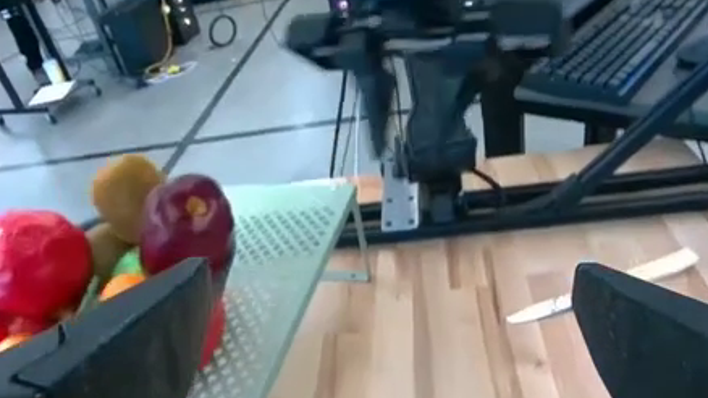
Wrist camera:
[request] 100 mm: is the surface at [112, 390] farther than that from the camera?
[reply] Nope
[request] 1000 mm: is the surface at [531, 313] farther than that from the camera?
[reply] Nope
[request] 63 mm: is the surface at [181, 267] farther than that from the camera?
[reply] Yep
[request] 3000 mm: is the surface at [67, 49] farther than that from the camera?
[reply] Yep
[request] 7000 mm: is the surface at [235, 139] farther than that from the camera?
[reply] Nope
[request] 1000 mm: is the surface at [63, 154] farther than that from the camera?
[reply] Yep
